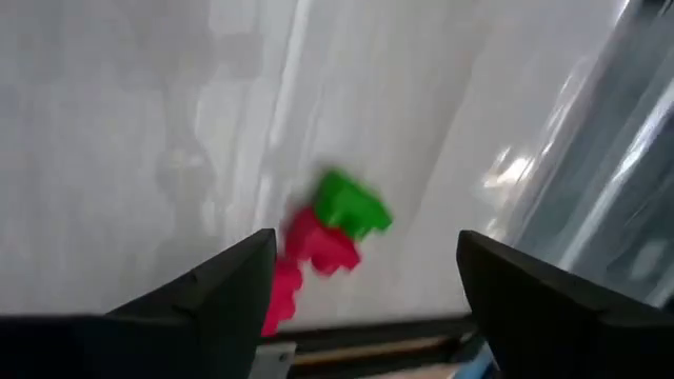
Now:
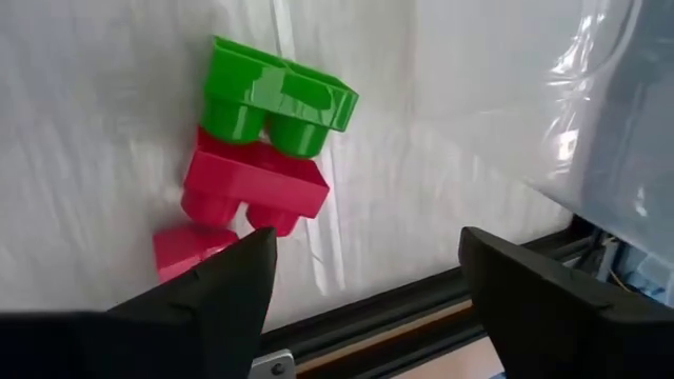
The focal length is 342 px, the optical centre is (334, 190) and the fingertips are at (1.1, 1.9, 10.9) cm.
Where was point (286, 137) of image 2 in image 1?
[352, 227]
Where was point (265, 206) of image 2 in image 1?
[323, 256]
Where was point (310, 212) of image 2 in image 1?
[349, 266]
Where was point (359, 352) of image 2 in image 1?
[348, 357]
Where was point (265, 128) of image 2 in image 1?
[345, 220]
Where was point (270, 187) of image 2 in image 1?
[328, 245]
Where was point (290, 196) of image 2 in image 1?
[337, 253]
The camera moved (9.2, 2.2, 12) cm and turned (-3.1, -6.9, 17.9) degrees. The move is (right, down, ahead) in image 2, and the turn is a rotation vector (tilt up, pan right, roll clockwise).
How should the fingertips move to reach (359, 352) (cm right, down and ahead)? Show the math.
Same point in image 1: (348, 357)
Lens distortion: small
With the camera's turn undone = (348, 357) rotated by (3.1, 6.9, -17.9) degrees = (436, 320)
Parallax in x = 436 − 359 = 77 px
Pixels from centre = 436 − 334 = 102 px
Depth = (focal length × move right − pixels from centre × move ahead) / parallax = (342 × 9.2 − 102 × 12) / 77 = (3146.4 − 1224) / 77 = 1922.4 / 77 = 25.0 cm
Right of the camera = (x − centre x) × depth / focal length = (359 − 334) × 25.0 / 342 = 1.8 cm
Down from the camera = (y − centre y) × depth / focal length = (352 − 190) × 25.0 / 342 = 11.8 cm
Offset = (right, down, depth) − fingertips = (1.8, 11.8, 25.0) − (1.1, 1.9, 10.9) = (0.7, 9.9, 14.1) cm
Between the fingers? no
